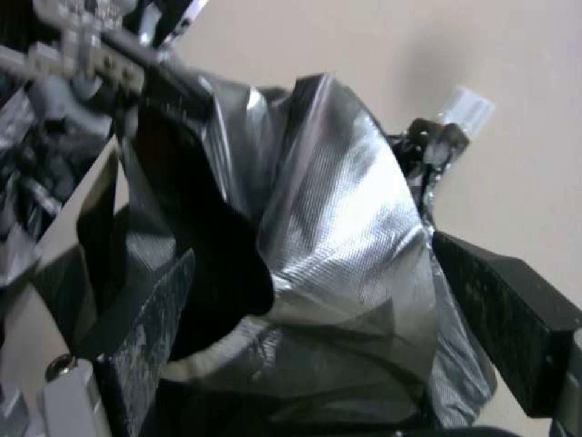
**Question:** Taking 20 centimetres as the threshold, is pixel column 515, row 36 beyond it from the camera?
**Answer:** Yep.

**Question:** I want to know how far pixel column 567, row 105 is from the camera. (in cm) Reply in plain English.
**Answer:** From the viewpoint of this photo, pixel column 567, row 105 is 26.5 centimetres away.

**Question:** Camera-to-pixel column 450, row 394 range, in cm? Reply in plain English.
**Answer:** The camera depth at pixel column 450, row 394 is 20.6 centimetres.

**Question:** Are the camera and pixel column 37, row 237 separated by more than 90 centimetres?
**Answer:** Nope.

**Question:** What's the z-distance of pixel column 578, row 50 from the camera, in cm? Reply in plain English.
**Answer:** Pixel column 578, row 50 has a depth from the camera of 27.3 centimetres.

